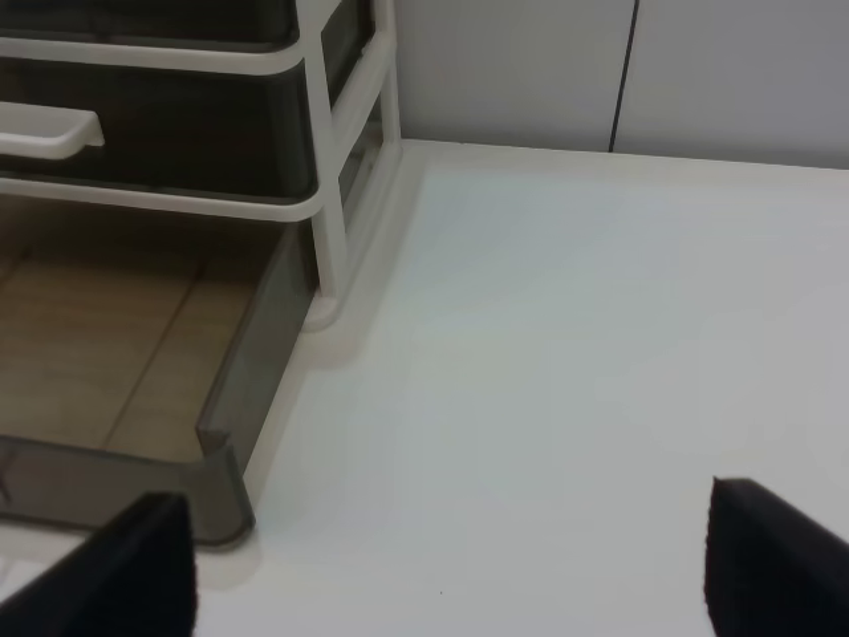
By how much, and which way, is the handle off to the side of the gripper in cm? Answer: left 19.8
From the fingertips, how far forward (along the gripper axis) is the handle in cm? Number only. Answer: 33.9
